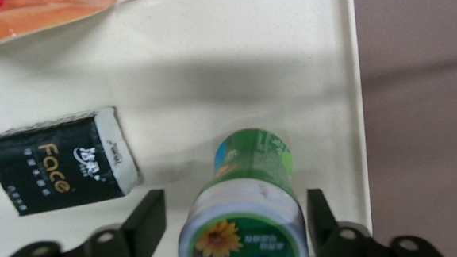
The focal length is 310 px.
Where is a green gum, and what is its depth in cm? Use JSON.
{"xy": [247, 216], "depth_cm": 11.9}
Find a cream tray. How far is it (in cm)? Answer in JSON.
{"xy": [239, 21], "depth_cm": 18.2}
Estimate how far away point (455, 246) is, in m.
0.218
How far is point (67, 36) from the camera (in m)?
0.187
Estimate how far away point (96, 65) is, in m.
0.191
